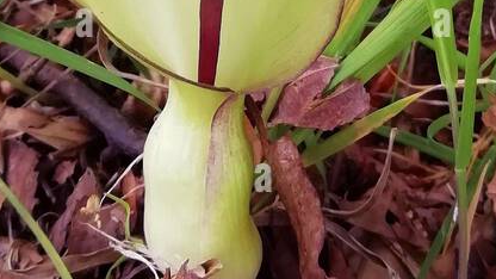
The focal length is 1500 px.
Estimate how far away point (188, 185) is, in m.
0.381
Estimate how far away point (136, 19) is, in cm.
35.4
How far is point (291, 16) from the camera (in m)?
0.350
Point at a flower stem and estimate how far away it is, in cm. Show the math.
Location: (200, 184)
Endpoints: (191, 85), (216, 274)
Apparent span = √((216 - 191)² + (274 - 85)²) = 191 px
True span ≈ 4.9 cm
Depth = focal length · true span / apparent span = 1500 · 4.9 / 191 = 38.5 cm
